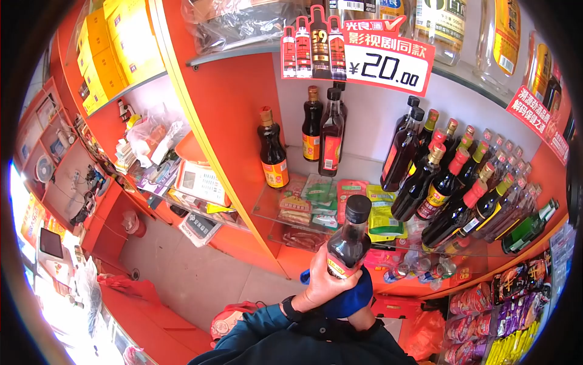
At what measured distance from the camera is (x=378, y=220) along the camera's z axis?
59.4 cm

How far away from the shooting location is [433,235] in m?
0.354

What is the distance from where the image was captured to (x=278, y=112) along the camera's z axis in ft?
1.780

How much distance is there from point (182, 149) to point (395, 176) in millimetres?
663

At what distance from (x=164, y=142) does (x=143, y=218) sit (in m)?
1.504

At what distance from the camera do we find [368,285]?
0.329 m

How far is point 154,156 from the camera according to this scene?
0.614 metres

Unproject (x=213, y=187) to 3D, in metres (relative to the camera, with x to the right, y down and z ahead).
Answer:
(-0.240, 0.013, 0.498)

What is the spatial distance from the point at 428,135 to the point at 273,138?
0.407 m

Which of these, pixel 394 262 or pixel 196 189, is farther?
pixel 394 262

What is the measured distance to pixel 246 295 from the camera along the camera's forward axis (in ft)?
3.870

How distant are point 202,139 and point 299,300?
0.349 meters

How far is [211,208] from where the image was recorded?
2.032 ft

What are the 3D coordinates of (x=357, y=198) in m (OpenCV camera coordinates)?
(0.072, 0.018, 0.214)

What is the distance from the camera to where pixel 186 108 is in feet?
0.774

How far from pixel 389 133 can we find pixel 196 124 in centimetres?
49.6

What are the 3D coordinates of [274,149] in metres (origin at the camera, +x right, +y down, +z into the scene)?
(-0.055, -0.081, 0.439)

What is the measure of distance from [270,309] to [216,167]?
31.7 centimetres

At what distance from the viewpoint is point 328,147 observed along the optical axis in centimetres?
46.6
